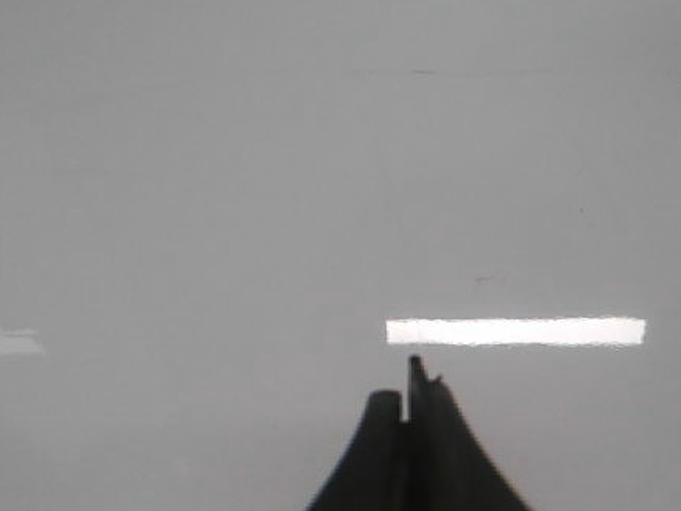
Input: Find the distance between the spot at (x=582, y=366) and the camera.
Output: 32.3 cm
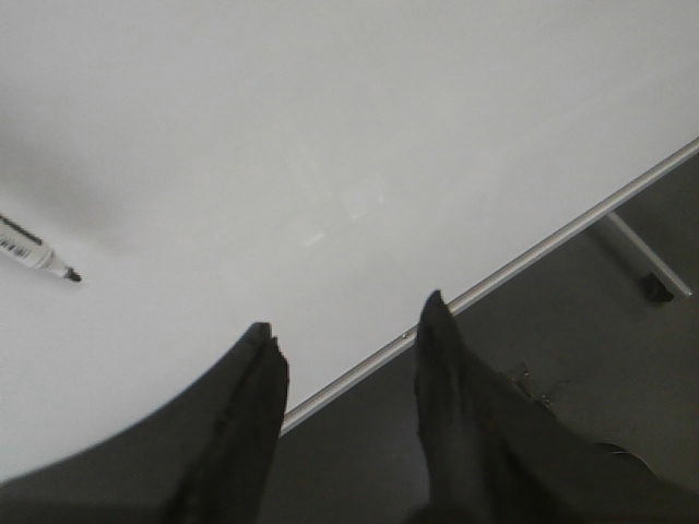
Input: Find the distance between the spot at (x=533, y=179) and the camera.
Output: 45.0 cm
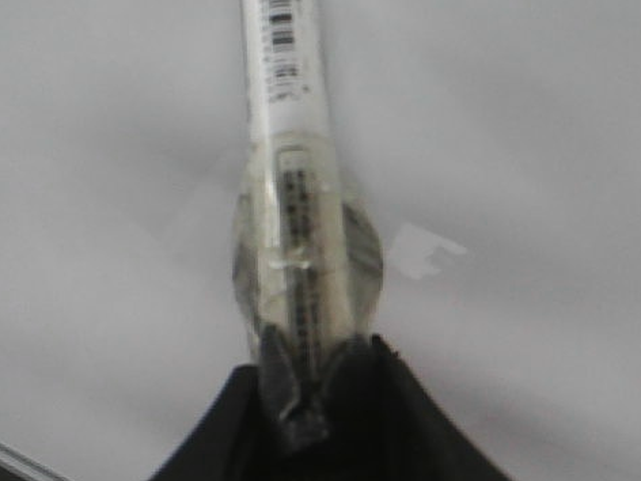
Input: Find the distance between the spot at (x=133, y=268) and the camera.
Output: 22.1 cm
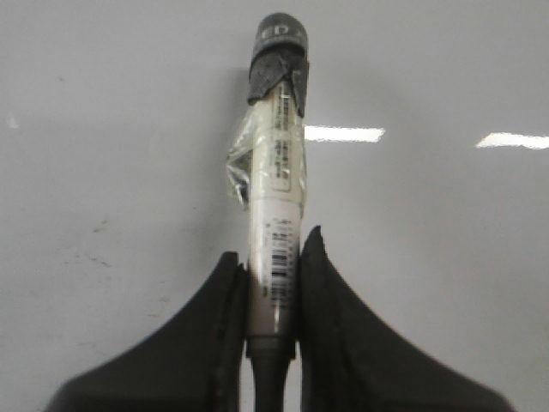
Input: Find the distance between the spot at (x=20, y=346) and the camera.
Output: 17.2 cm
